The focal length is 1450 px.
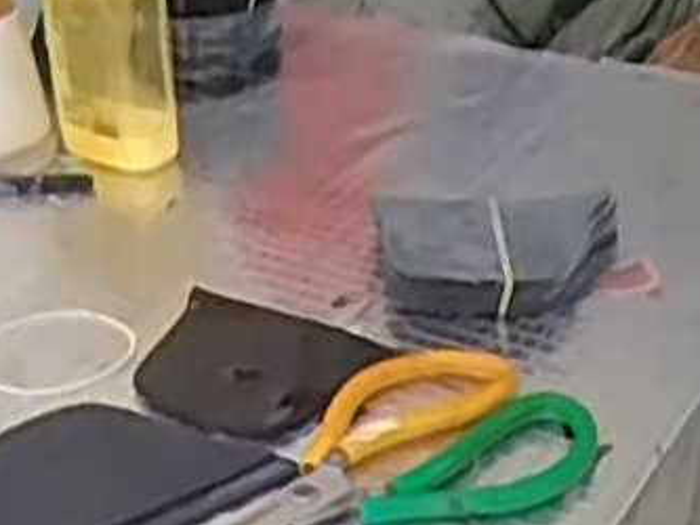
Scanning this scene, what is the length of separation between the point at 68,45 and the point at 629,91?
0.346m

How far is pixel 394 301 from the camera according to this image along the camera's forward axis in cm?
67.7

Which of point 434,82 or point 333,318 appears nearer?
point 333,318

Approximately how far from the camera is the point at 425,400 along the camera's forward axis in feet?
2.020

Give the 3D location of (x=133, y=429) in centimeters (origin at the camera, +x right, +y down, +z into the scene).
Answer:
(-8.7, 6.8, 58.9)

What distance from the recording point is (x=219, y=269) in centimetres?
71.3

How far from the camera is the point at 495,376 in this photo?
60.8 cm

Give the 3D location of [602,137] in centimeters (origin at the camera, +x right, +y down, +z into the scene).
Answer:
(16.1, -8.0, 92.4)

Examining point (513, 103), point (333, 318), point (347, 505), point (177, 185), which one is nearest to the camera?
point (347, 505)

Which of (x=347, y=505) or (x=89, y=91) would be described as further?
(x=89, y=91)

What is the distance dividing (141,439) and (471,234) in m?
0.193

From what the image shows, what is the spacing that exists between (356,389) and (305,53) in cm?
45.4

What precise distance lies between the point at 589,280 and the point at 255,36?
311 millimetres

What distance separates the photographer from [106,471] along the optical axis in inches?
22.21

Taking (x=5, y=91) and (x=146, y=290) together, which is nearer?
(x=146, y=290)

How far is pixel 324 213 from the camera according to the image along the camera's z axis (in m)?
0.765

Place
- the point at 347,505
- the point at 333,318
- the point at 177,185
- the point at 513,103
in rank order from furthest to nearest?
the point at 513,103
the point at 177,185
the point at 333,318
the point at 347,505

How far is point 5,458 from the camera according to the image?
1.876 feet

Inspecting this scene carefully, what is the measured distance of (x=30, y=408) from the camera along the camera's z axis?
0.604 meters

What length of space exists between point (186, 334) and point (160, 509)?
16.5cm

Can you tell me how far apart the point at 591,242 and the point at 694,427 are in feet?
0.476

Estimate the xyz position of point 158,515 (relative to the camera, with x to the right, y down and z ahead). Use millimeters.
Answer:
(-70, 93, 533)

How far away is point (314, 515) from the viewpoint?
0.529 metres
